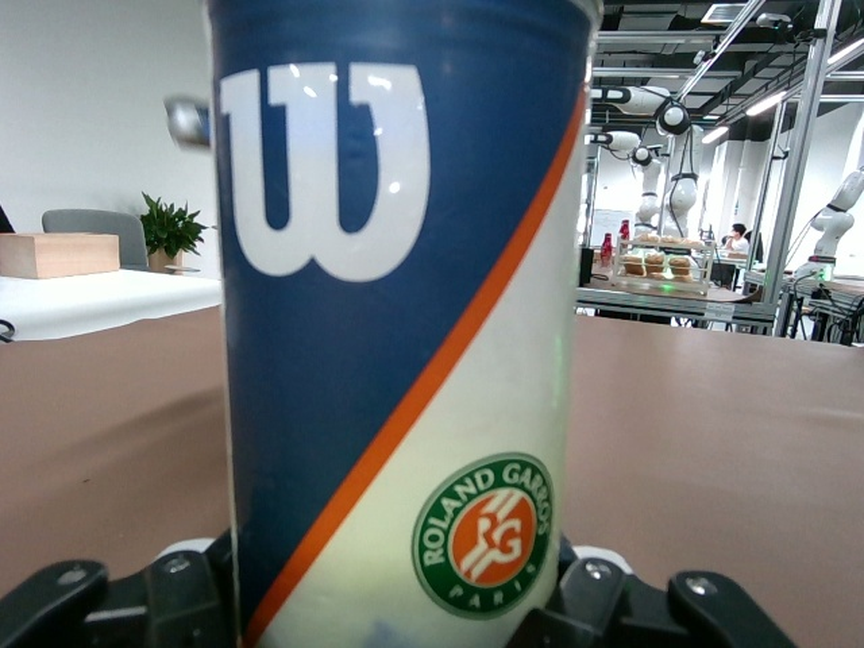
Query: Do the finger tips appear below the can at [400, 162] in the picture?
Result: yes
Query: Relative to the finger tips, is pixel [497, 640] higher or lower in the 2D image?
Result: lower
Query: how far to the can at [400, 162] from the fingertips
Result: 0.126 m
